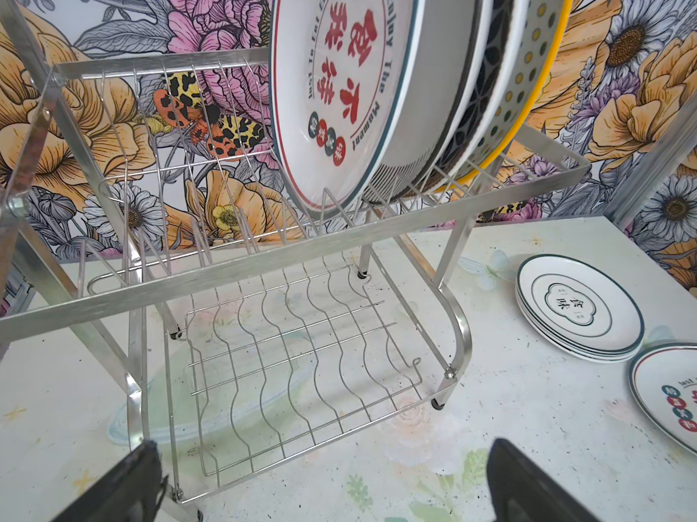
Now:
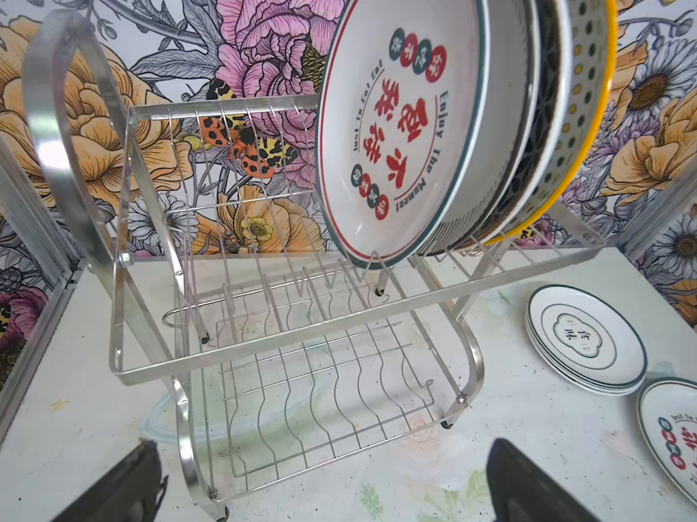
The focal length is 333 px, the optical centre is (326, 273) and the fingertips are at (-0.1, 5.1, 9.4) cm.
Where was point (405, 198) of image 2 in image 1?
[361, 132]
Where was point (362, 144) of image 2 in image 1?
[316, 87]
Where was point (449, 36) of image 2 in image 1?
out of view
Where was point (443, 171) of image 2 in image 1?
[394, 79]
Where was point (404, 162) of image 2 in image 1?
[357, 91]
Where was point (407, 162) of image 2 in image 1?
[360, 90]
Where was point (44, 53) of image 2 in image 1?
out of view
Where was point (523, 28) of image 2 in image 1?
out of view
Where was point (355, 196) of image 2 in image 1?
[313, 147]
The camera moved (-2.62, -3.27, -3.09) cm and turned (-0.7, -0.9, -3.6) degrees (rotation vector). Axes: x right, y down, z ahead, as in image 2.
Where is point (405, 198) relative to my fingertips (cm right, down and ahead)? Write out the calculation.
In image 1: (361, 132)
Lens distortion: small
Without the rotation = (361, 132) rotated by (0.7, 0.9, 3.6) degrees = (375, 130)
Disparity in y = 130 - 198 = -68 px
Pixels from centre = 130 - 273 = -143 px
Depth = (focal length × move down - pixels from centre × move ahead) / disparity = (333 × (-3.27) - (-143) × (-3.09)) / (-68) = (-1088.91 - 441.87) / (-68) = -1530.78 / (-68) = 22.5 cm
Right of the camera ≈ 5.4 cm
Down from the camera ≈ -4.7 cm
Offset = (right, down, depth) - fingertips = (5.4, -4.7, 22.5) - (-0.1, 5.1, 9.4) = (5.5, -9.8, 13.1) cm
Is that point where the fingertips would close? no
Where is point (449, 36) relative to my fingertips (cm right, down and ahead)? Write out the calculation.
In image 1: out of view, so can't triangulate
Depth by eye ≈ 18.8 cm
Right of the camera ≈ 7.0 cm
Down from the camera ≈ -12.5 cm
Offset = (right, down, depth) - fingertips = (7.0, -12.5, 18.8) - (-0.1, 5.1, 9.4) = (7.1, -17.6, 9.4) cm
Is that point where the fingertips would close? no
